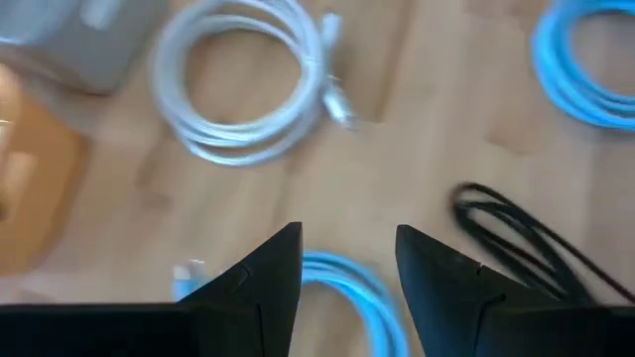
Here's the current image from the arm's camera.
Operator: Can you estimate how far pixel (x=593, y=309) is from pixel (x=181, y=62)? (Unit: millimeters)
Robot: Roughly 314 millimeters.
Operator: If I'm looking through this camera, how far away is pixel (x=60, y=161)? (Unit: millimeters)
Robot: Roughly 237 millimeters.
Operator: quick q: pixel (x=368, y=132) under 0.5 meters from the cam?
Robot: Yes.
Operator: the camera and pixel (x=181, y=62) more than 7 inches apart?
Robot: Yes.
